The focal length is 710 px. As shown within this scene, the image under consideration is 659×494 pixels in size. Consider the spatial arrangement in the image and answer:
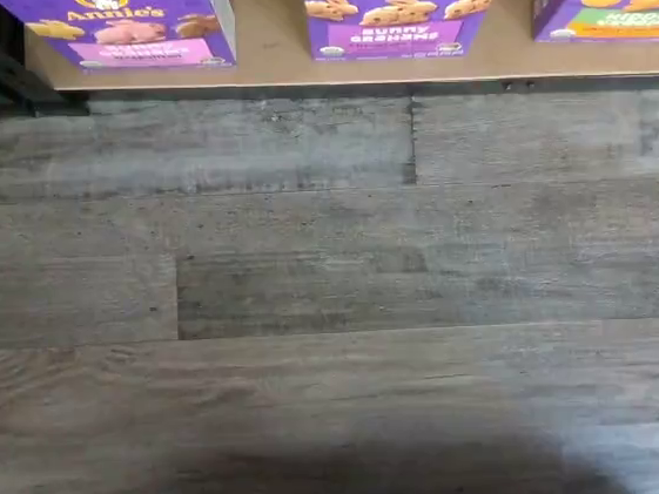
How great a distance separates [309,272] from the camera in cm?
69.7

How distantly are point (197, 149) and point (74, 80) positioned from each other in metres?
0.128

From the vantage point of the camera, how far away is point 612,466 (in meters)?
0.675

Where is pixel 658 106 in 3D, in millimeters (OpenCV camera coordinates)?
(326, -139, 708)

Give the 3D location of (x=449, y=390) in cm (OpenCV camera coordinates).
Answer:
(11.7, 13.9, 68.3)

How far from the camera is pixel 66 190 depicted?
711mm

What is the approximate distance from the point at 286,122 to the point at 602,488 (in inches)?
18.54

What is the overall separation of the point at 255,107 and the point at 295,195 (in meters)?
0.097

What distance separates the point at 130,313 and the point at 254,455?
184 mm

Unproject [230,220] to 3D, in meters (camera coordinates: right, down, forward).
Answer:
(-0.098, -0.027, 0.704)

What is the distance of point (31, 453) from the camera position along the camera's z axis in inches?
27.12

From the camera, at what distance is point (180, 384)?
69.1 cm

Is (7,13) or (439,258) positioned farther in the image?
(439,258)

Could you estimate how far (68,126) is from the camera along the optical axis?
718 mm

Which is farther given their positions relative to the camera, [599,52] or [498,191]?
[498,191]

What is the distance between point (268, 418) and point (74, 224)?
0.886 ft

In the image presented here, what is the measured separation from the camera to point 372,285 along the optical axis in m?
0.695

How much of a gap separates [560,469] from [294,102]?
17.48 inches

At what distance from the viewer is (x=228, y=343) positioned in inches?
27.28

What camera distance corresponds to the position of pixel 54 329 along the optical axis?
698 millimetres

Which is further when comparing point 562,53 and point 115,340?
point 115,340
